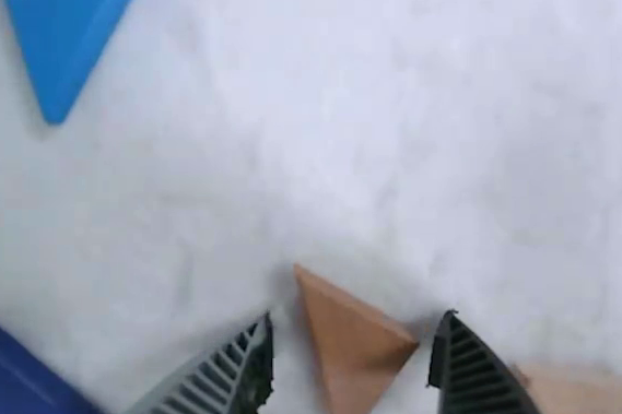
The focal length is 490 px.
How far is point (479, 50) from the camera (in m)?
0.10
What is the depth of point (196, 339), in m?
0.12
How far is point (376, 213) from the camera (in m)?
0.11
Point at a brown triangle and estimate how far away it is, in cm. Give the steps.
Position in the image: (363, 347)
Edges: (318, 357), (410, 335)
Size in the image = sqrt((410 - 318)^2 + (357 - 335)^2) = 95 px
Real size: about 2.2 cm
Distance = focal length * real size / size in the image = 490 * 2.2 / 95 = 11.3 cm
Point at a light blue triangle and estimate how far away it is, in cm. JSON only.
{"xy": [65, 21], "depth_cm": 8.7}
